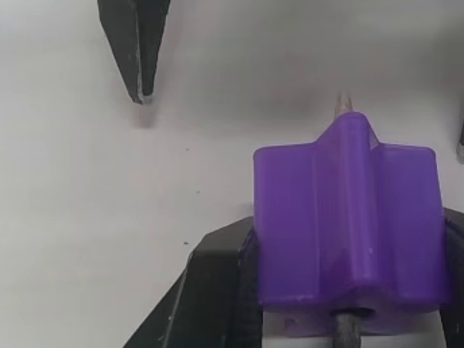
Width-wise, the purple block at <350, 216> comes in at 3.1 cm.
